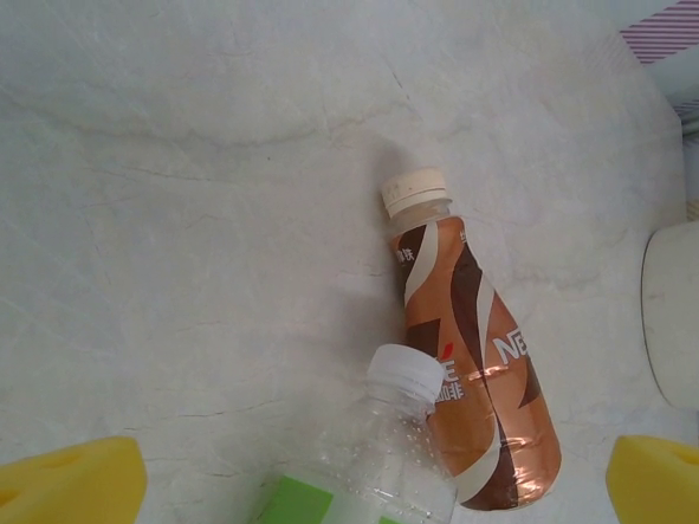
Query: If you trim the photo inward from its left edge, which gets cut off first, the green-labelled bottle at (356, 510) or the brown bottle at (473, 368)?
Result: the green-labelled bottle
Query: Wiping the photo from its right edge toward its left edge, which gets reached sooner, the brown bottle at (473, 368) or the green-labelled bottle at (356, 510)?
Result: the brown bottle
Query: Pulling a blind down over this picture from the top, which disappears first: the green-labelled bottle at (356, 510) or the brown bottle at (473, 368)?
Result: the brown bottle
